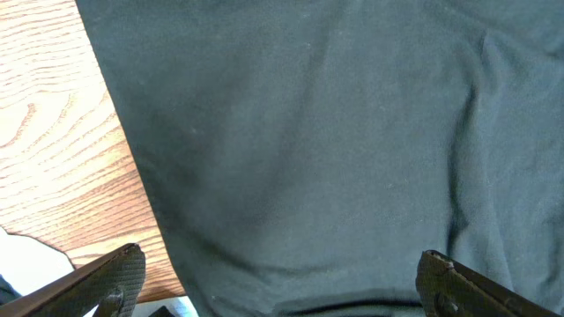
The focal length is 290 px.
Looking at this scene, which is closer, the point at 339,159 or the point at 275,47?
the point at 275,47

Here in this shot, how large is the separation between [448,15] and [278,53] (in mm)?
158

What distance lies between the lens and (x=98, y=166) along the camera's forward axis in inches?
9.13

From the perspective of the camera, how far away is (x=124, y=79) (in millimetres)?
223

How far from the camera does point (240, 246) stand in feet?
0.87

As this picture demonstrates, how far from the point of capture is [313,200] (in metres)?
0.27

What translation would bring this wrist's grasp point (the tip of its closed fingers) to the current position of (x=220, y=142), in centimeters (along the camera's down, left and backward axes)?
(-4.8, 5.2, -14.9)

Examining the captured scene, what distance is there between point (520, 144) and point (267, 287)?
0.30 metres

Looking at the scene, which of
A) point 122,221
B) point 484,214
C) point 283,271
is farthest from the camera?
point 484,214

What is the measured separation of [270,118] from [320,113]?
4.4 cm

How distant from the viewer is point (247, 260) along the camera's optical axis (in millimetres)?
270

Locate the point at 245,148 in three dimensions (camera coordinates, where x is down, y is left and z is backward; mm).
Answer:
(-10, 33, -249)

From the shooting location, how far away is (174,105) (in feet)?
0.76

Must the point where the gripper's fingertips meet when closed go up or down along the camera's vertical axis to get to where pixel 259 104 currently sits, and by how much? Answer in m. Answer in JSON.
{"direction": "up", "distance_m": 0.080}

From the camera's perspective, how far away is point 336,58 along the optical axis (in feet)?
0.81

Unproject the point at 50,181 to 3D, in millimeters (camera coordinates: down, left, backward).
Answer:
(18, 187, -228)

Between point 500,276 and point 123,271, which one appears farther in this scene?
point 500,276

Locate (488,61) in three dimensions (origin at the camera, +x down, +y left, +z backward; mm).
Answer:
(-94, -196, -270)

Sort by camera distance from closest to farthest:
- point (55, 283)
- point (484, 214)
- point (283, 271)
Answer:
1. point (55, 283)
2. point (283, 271)
3. point (484, 214)

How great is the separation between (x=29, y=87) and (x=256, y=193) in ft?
0.63

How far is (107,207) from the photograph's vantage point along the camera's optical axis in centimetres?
23.9

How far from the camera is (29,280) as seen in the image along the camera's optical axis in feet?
0.77

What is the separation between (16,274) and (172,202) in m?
0.14

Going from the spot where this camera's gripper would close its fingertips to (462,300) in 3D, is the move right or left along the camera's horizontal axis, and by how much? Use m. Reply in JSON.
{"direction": "right", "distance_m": 0.047}

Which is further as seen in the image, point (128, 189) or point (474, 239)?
point (474, 239)

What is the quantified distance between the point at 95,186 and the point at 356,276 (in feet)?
0.84

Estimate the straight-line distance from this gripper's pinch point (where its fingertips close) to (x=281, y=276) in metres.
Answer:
0.20
